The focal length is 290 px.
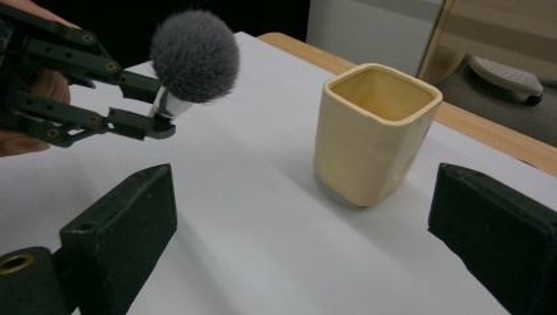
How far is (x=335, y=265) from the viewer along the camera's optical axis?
0.800 ft

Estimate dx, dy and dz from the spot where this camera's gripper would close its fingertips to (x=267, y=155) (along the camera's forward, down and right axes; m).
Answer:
(0.230, -0.008, -0.022)

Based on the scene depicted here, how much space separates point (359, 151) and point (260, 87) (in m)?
0.26

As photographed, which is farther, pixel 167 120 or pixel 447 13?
pixel 447 13

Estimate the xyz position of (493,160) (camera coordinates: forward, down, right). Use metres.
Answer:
(0.338, 0.004, 0.257)

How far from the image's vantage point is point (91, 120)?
17.2cm

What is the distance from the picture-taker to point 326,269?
24.1 centimetres

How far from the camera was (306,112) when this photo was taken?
40.7cm

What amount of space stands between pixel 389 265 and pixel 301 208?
0.09 metres

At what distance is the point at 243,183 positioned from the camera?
310 millimetres

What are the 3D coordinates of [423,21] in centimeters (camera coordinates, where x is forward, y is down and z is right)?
(128.0, -61.2, 65.8)

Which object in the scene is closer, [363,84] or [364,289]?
[364,289]

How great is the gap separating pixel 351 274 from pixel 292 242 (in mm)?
57

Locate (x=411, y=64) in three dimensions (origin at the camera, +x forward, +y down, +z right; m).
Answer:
(1.420, -0.461, 0.669)

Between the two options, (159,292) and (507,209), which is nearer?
(507,209)

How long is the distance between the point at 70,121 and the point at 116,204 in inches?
5.32

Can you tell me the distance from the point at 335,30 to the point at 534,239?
5.725 feet

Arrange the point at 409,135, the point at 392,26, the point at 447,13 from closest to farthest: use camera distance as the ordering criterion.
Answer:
the point at 409,135 → the point at 447,13 → the point at 392,26

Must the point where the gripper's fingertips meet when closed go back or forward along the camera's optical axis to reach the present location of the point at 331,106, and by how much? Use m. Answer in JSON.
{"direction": "forward", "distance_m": 0.128}

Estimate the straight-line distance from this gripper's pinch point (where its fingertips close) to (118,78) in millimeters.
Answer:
153

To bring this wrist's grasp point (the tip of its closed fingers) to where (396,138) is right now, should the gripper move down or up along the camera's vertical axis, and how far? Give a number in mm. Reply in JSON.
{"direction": "up", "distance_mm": 21}

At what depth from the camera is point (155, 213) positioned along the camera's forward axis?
0.08m

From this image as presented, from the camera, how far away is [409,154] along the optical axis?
254 mm

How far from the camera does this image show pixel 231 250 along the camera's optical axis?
0.25 m

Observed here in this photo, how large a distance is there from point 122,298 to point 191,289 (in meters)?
0.18

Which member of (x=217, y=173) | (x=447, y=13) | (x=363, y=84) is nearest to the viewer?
(x=363, y=84)

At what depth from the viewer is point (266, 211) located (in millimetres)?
284
